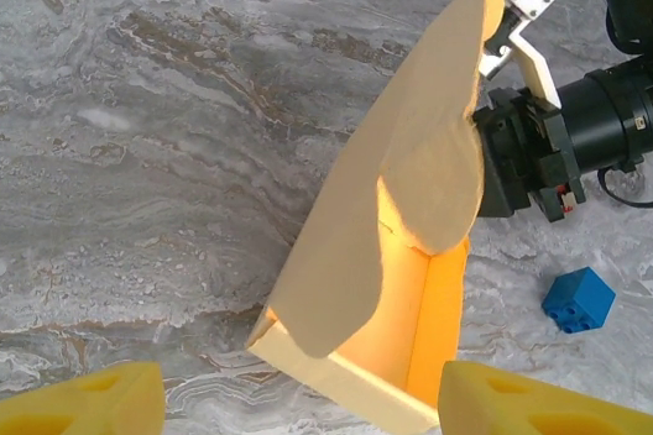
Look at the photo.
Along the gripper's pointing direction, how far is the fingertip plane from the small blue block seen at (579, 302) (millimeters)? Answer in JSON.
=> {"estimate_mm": 234}
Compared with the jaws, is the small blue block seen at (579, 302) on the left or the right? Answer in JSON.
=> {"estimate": "right"}
